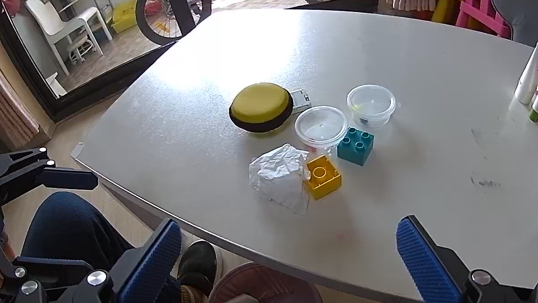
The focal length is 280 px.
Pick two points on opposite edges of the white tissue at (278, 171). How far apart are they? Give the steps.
Real size ≈ 5.7 cm
Opposite edges: (277, 202), (279, 147)
Size in pixels = √((279 - 277)² + (202 - 147)²) = 55 px
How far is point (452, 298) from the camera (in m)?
0.063
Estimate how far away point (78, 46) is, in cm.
198.6
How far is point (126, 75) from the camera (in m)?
1.401
